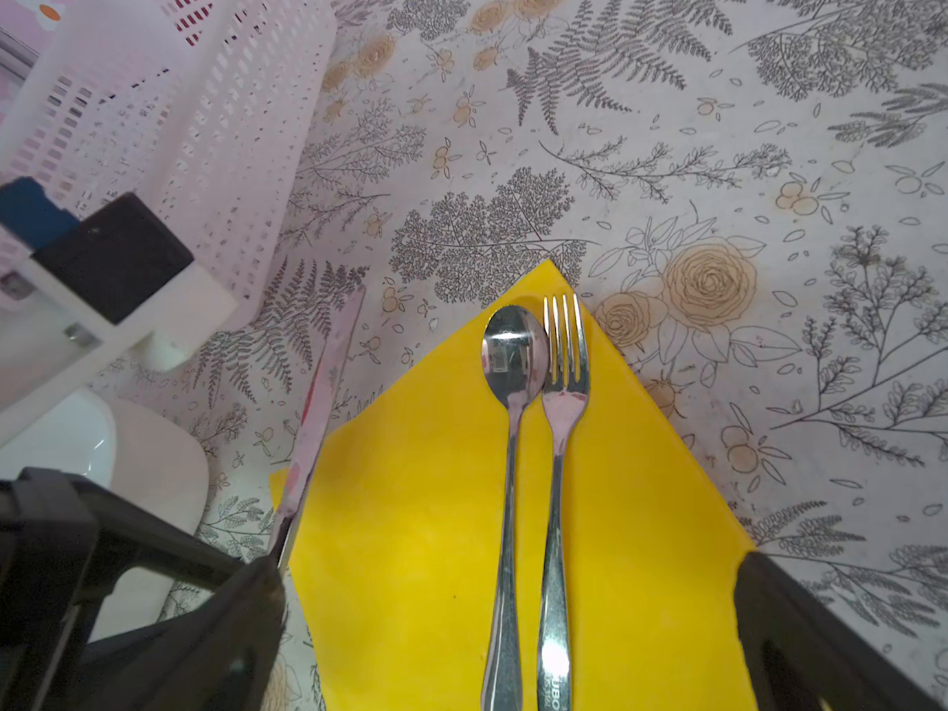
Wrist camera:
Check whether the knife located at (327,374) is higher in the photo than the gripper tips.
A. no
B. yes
B. yes
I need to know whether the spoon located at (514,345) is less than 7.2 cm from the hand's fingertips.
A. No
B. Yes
A. No
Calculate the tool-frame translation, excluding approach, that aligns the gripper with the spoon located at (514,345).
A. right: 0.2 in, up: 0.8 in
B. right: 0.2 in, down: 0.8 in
B. right: 0.2 in, down: 0.8 in
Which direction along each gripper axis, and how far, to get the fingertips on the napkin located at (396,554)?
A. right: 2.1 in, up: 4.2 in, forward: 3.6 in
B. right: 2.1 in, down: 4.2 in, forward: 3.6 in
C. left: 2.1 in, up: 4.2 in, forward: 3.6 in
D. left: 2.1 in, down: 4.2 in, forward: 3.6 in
D. left: 2.1 in, down: 4.2 in, forward: 3.6 in
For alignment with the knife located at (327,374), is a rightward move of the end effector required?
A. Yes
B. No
B. No
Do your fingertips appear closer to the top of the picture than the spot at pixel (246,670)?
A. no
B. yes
B. yes
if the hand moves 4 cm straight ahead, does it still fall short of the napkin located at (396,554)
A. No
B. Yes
B. Yes
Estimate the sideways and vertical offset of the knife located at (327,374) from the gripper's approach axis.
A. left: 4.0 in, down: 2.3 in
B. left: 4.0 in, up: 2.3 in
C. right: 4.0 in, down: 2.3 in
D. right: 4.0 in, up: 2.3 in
A. left: 4.0 in, down: 2.3 in
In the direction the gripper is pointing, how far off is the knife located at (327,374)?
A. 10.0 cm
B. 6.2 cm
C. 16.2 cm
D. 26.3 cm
C. 16.2 cm
